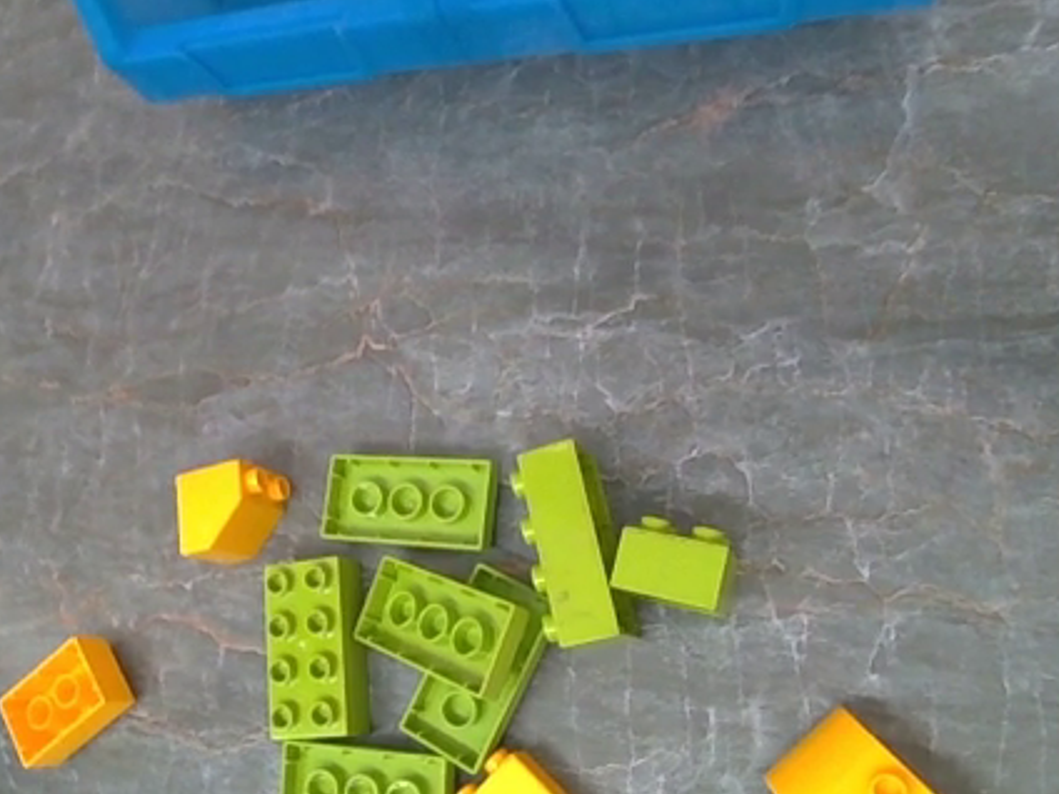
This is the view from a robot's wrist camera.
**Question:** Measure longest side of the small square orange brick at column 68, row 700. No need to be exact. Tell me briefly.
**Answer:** Roughly 0.05 meters.

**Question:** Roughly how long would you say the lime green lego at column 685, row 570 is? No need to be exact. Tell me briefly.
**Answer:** Around 0.03 meters long.

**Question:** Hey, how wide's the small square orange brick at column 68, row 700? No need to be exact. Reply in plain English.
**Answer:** The small square orange brick at column 68, row 700: about 0.04 meters.

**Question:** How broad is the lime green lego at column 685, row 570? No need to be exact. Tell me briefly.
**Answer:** Around 0.02 meters, I'd say.

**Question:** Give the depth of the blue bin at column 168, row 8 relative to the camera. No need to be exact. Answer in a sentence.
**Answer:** It's roughly 0.42 meters from the lens.

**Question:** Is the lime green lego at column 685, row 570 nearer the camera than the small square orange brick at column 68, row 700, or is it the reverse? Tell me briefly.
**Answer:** Looks like the lime green lego.

